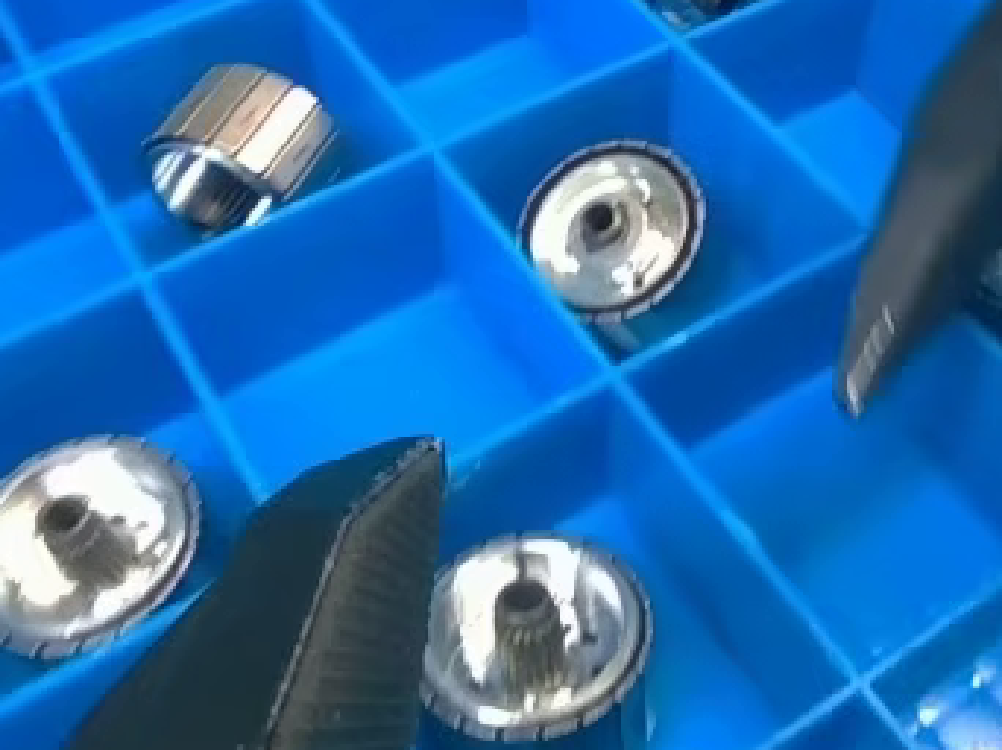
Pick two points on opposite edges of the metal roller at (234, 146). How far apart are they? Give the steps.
Real size ≈ 3.5 cm
Edges: (164, 204), (305, 89)
Size in pixels = √((305 - 164)² + (204 - 89)²) = 182 px
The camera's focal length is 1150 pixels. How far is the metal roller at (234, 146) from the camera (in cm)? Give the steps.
Depth = focal length × real size / size in pixels = 1150 × 3.5 / 182 = 22.1 cm
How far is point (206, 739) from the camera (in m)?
0.063
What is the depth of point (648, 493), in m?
0.178
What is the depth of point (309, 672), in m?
0.068
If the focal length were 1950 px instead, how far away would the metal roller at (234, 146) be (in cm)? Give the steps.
Depth = focal length × real size / size in pixels = 1950 × 3.5 / 182 = 37.5 cm
